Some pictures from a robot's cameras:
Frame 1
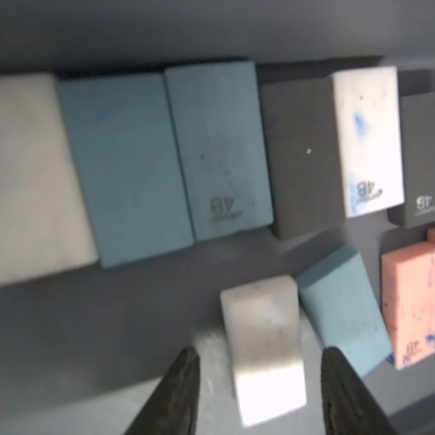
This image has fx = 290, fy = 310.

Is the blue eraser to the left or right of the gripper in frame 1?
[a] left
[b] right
b
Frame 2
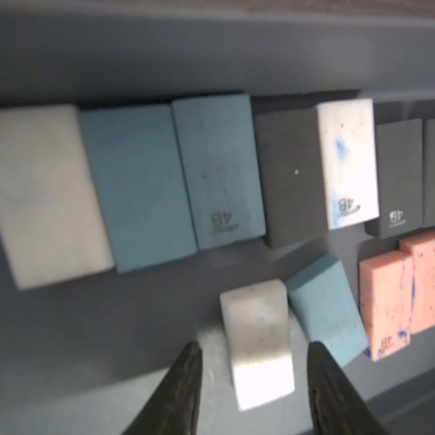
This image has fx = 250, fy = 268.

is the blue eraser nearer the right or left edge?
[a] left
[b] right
b
